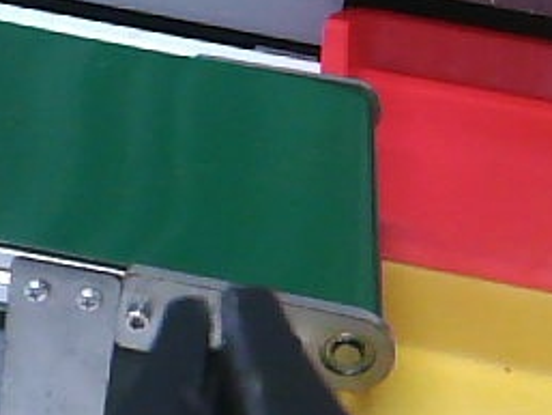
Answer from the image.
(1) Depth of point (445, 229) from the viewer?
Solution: 19.3 inches.
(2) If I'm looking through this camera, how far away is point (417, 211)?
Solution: 19.6 inches.
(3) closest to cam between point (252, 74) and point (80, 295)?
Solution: Point (80, 295).
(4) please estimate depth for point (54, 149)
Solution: 14.2 inches.
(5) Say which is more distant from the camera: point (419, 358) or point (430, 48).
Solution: Point (430, 48).
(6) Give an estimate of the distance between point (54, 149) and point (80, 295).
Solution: 2.6 inches.
